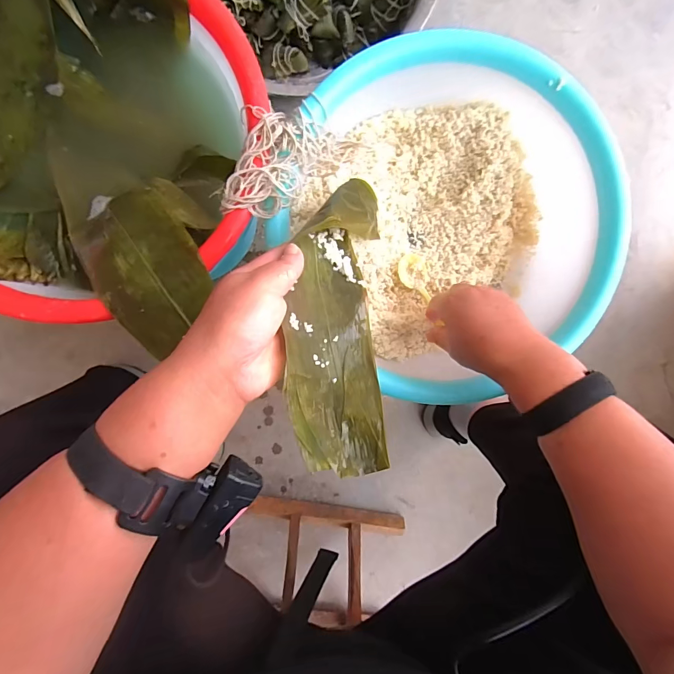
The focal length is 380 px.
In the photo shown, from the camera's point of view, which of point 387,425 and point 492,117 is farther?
point 387,425

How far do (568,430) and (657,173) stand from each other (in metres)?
0.777

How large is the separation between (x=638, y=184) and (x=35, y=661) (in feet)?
3.513

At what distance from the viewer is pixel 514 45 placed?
1.255 ft

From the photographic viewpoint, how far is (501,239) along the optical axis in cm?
47.8

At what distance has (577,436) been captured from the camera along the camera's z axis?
0.284 metres

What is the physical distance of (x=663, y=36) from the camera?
2.491 ft

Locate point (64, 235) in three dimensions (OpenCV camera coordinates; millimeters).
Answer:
(-302, -113, 420)

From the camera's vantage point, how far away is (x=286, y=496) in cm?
76.2

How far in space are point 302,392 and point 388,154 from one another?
0.333 m

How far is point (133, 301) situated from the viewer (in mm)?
352

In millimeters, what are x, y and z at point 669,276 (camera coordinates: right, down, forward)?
(652, -118, 742)

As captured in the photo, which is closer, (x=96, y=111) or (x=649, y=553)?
(x=649, y=553)

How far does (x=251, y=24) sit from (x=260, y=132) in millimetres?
477

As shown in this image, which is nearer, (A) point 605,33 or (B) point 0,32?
(B) point 0,32

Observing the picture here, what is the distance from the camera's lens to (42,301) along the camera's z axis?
35.9 cm

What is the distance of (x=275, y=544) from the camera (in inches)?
30.70

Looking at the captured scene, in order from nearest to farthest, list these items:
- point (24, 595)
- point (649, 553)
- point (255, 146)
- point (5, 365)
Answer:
point (24, 595), point (649, 553), point (255, 146), point (5, 365)

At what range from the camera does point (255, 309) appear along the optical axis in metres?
0.238

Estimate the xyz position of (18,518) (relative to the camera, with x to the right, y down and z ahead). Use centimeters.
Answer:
(-17.2, 9.8, 20.4)

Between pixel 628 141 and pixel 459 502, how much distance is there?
80.2 cm

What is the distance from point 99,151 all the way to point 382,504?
751 millimetres

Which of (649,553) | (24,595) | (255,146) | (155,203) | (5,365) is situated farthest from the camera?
(5,365)
